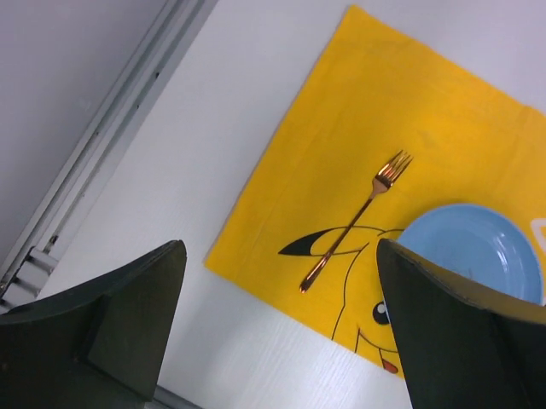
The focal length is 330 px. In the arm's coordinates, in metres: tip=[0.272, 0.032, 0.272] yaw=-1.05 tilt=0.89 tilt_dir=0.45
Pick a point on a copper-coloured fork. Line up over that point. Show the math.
Copper-coloured fork: pixel (354, 221)
Where the gripper would land: (264, 225)
Gap right in the picture ≈ 0.111 m
Gap up in the picture ≈ 0.003 m
Picture right, in the arm's axes = (cos(yaw), sin(yaw)) = (cos(-1.05), sin(-1.05)) = (0.498, -0.867)
Picture up, in the arm's axes = (-sin(yaw), cos(yaw)) = (0.867, 0.498)
Move = gap right · picture right + gap up · picture up = 0.111 · (0.498, -0.867) + 0.003 · (0.867, 0.498) = (0.058, -0.095) m
Target = tip + move = (0.272, 0.032) + (0.058, -0.095) = (0.330, -0.063) m
Distance to move = √(0.058² + (-0.095)²) = 0.111 m
Lined up to begin with (within 0.02 m)? 0.111 ≥ 0.02, so no
